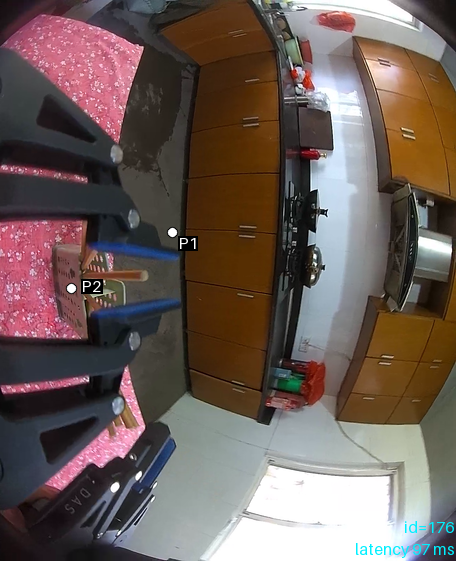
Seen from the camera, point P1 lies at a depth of 1.5 m.
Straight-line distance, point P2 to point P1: 1.3 m.
